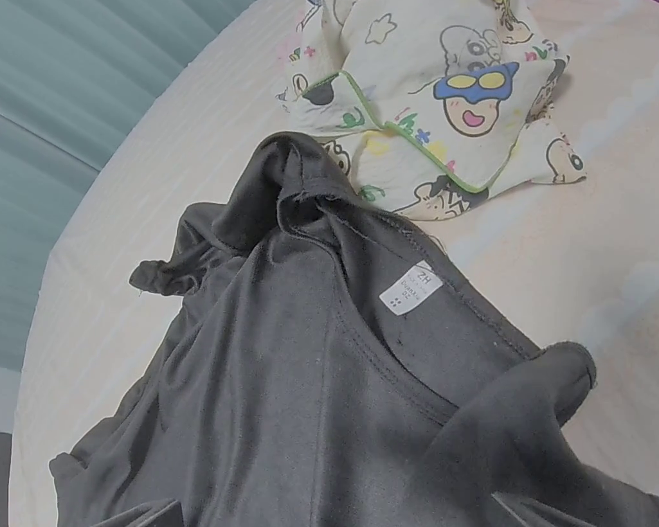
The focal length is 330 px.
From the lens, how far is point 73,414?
37.2cm

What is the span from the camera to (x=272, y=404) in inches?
7.44

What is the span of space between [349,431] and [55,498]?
1.706 ft

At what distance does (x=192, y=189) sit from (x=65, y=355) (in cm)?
39.6

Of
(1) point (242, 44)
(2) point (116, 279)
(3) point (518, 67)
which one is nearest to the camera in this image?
(3) point (518, 67)

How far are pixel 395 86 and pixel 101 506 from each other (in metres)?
0.433

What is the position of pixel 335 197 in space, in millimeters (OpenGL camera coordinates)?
(3, 35, -180)

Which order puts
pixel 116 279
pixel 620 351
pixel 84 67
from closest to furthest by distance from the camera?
pixel 620 351 < pixel 116 279 < pixel 84 67

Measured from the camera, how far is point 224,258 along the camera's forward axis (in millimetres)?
288

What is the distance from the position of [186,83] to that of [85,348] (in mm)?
730

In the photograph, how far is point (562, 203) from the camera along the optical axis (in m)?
0.157

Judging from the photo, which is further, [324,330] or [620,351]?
[324,330]

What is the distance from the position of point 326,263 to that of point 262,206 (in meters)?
0.054

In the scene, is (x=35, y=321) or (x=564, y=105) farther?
(x=35, y=321)

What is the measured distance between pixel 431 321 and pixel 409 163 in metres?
0.088

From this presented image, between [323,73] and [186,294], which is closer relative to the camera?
[323,73]

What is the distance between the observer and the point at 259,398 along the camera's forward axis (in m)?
0.197

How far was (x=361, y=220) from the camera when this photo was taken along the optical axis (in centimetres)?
20.3

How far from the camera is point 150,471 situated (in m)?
0.221

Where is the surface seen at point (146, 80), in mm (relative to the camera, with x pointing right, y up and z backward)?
(-739, 790, -1236)

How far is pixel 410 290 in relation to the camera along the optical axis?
0.179 metres

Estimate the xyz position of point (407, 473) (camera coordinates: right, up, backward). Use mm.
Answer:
(37, -94, -130)

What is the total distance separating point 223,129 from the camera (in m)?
0.455
